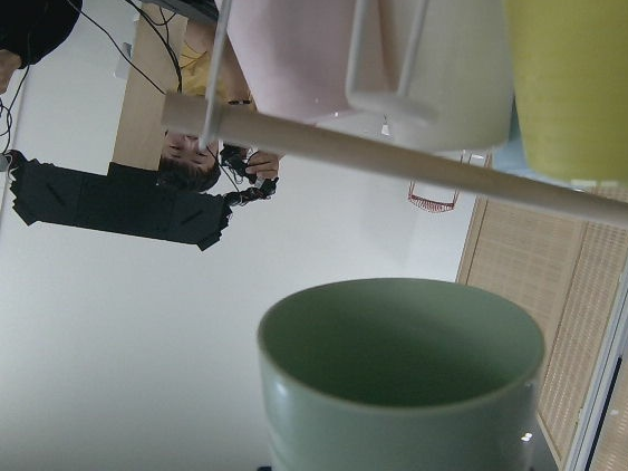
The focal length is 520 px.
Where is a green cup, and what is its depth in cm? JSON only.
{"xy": [401, 381], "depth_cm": 16.7}
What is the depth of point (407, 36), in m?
0.22
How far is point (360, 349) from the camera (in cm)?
16.7
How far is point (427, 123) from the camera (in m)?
0.23
